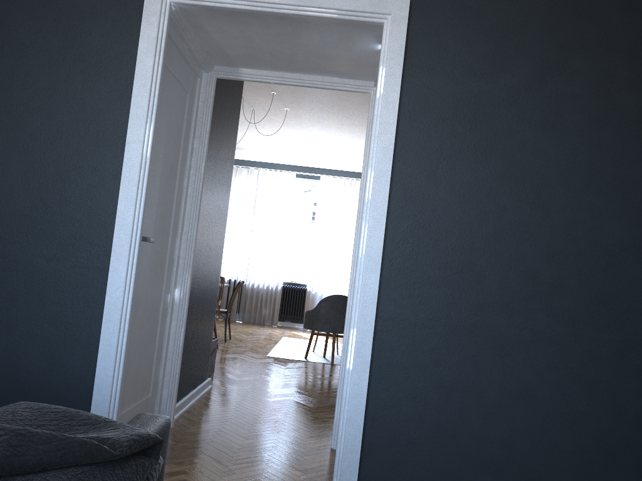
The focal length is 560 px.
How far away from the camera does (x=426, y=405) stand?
2.39 metres

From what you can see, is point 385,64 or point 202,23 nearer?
point 385,64

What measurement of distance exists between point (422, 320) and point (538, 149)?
0.90 m

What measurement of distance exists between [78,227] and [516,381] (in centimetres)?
203

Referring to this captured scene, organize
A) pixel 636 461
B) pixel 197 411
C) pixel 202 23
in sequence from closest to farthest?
pixel 636 461 < pixel 202 23 < pixel 197 411

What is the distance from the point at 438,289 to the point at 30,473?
175 cm

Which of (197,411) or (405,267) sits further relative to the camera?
(197,411)

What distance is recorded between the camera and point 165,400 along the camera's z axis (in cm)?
333

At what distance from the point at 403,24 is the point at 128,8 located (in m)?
1.24

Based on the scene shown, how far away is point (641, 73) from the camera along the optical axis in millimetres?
2425

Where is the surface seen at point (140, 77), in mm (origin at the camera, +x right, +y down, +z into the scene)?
(-798, -760, 2462)

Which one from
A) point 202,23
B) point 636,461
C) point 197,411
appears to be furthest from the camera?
point 197,411

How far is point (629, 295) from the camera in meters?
2.38

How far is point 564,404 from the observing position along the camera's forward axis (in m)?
2.37

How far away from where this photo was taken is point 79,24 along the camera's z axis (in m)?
2.51

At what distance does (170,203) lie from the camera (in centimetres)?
314

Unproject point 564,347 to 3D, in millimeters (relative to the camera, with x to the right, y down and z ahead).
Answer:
(1044, 423, 2382)

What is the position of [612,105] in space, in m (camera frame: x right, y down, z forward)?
(1.27, -0.63, 2.42)

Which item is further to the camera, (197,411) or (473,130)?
(197,411)

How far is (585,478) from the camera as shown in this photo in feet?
7.72

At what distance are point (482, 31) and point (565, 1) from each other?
388 millimetres

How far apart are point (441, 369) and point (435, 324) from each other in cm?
20

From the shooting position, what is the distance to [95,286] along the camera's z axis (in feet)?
8.05
